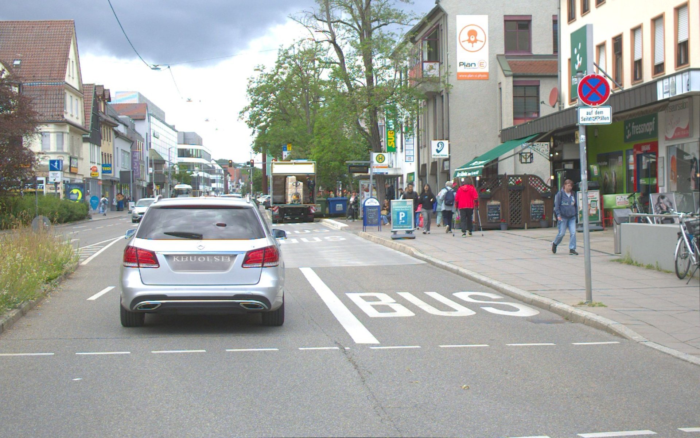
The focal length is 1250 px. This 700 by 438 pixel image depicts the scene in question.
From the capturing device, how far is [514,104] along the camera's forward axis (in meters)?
58.1

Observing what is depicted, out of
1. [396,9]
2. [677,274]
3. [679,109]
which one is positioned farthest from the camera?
[396,9]

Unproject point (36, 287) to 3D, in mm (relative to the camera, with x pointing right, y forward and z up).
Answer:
(-3863, 15523, -903)

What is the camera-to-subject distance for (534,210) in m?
42.7

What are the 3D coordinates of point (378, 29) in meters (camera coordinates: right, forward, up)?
(1.48, 59.39, 8.71)

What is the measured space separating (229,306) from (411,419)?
468 centimetres

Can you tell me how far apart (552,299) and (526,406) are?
7899 mm

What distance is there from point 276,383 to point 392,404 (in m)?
1.24

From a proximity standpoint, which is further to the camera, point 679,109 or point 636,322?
point 679,109

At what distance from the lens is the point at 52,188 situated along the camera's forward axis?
74.7 m

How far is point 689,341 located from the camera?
12.8 metres

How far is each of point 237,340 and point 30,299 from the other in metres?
3.17

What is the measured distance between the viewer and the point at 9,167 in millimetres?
59783

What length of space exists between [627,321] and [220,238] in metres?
4.69

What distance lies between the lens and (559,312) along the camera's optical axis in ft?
52.9

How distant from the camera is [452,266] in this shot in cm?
2533

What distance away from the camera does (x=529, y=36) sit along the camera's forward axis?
5912 centimetres

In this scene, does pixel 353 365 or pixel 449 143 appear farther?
pixel 449 143

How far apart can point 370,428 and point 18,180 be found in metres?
60.1

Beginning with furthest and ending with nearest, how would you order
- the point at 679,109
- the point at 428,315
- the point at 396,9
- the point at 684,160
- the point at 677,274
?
the point at 396,9 → the point at 684,160 → the point at 679,109 → the point at 677,274 → the point at 428,315

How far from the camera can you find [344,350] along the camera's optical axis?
11988mm

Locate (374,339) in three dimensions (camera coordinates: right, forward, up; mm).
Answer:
(276, 12897, -1282)

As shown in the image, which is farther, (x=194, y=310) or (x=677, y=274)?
(x=677, y=274)
